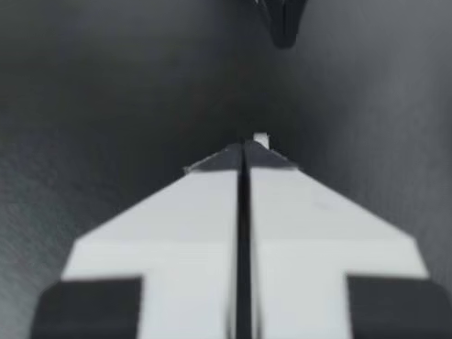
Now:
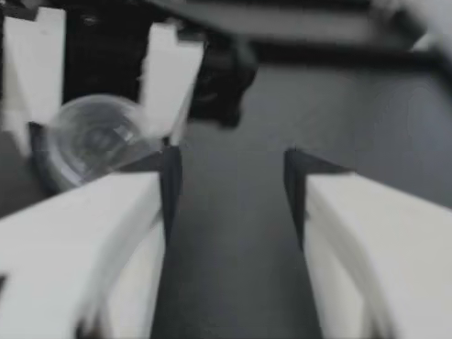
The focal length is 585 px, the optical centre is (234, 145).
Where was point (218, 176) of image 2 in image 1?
[383, 20]
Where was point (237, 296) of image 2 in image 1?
[405, 142]
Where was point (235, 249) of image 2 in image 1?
[402, 96]
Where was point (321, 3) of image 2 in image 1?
out of view
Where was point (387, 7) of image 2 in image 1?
out of view
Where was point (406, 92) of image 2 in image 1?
out of view
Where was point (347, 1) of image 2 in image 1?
out of view
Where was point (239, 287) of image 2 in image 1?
[408, 133]
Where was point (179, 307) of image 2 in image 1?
[345, 151]
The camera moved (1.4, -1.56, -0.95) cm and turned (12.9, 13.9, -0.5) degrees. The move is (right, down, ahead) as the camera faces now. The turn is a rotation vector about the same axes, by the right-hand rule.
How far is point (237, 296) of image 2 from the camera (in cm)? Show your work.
Match in image 1: (405, 142)
Lens distortion: small
Corrected for the turn = (405, 142) rotated by (-12.9, -13.9, 0.5) degrees = (260, 275)
Disparity in x = 260 - 237 = 23 px
Pixels from centre = 260 - 234 = 26 px
Depth = (focal length * move right - pixels from centre * move ahead) / disparity = (585 * 1.4 - 26 * (-0.95)) / 23 = (819 - (-24.7)) / 23 = 843.7 / 23 = 36.7 cm
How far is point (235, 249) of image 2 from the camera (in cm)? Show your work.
Match in image 1: (402, 96)
Lens distortion: small
Corrected for the turn = (402, 96) rotated by (-12.9, -13.9, 0.5) degrees = (256, 229)
Disparity in x = 256 - 235 = 21 px
Pixels from centre = 256 - 234 = 22 px
Depth = (focal length * move right - pixels from centre * move ahead) / disparity = (585 * 1.4 - 22 * (-0.95)) / 21 = (819 - (-20.9)) / 21 = 839.9 / 21 = 40.0 cm
